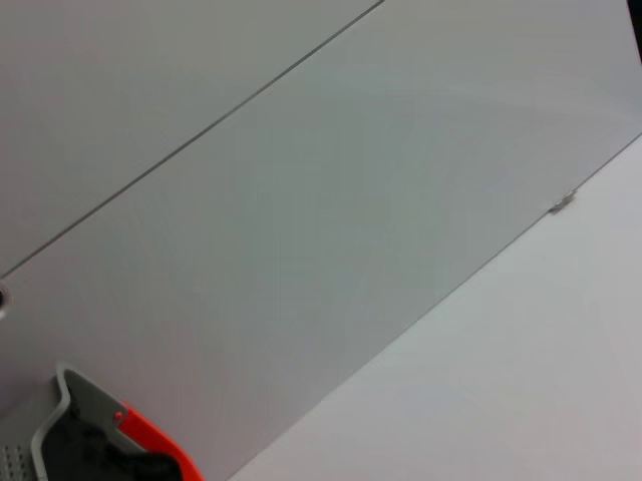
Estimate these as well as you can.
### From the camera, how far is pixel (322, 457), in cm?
76.9 cm

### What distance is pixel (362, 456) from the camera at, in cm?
73.8 cm

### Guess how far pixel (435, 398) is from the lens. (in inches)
29.6 in

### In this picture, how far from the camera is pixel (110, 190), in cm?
64.8 cm

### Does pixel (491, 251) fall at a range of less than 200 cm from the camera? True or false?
true

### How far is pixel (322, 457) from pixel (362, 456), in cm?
5.9 cm

